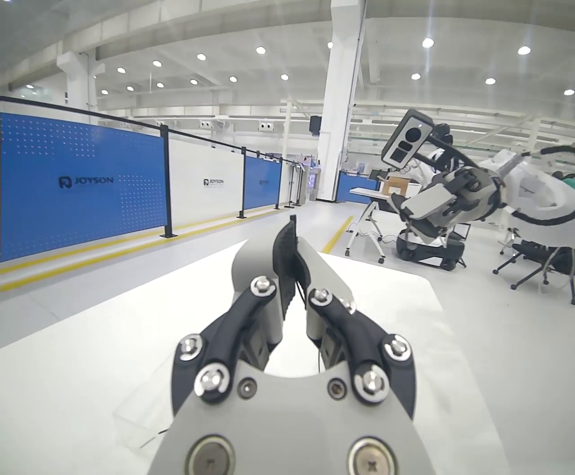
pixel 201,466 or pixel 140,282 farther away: pixel 140,282
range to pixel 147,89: 5.05 m
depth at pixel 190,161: 2.44 m
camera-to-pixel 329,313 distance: 0.08 m
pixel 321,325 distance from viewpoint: 0.08 m
